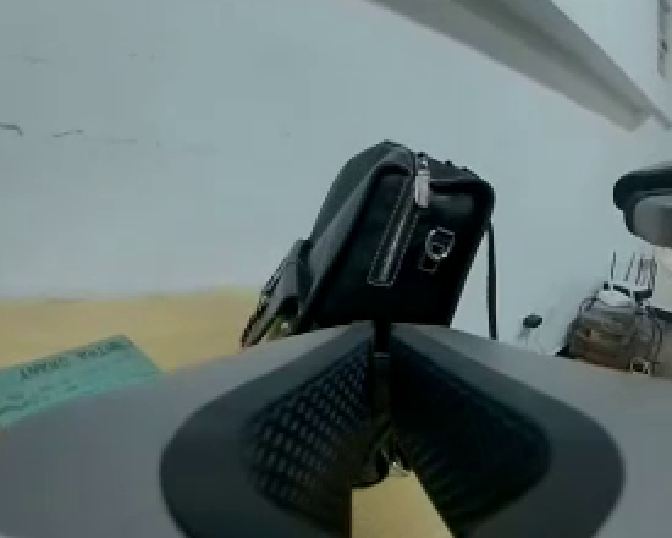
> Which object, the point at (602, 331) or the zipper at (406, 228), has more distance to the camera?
the point at (602, 331)
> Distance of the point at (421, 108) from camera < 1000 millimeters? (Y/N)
Y
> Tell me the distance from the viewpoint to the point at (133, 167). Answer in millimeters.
roughly 498 millimeters
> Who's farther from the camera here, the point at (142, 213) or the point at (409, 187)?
the point at (142, 213)
